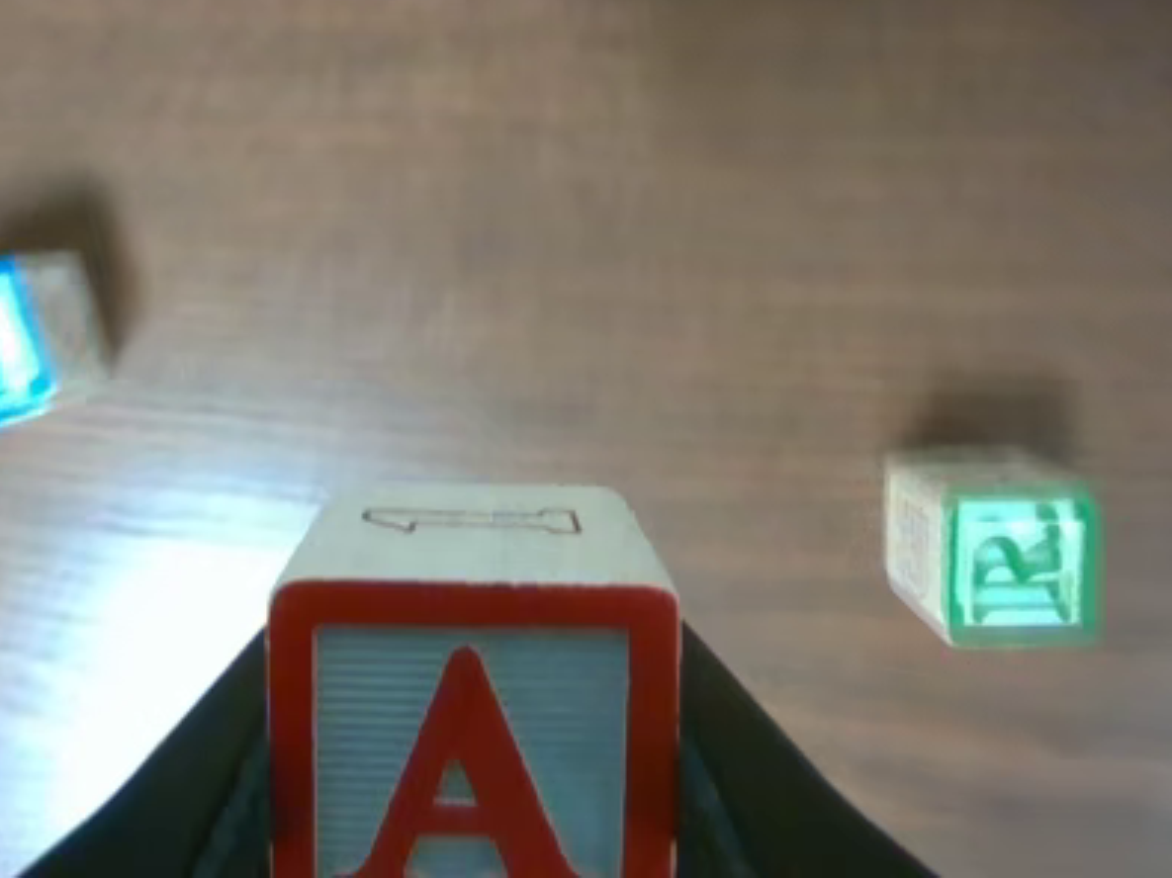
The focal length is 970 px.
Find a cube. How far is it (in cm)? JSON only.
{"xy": [995, 538], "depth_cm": 19.4}
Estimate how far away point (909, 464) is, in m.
0.215
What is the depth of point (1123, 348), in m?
0.216
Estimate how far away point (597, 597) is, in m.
0.074
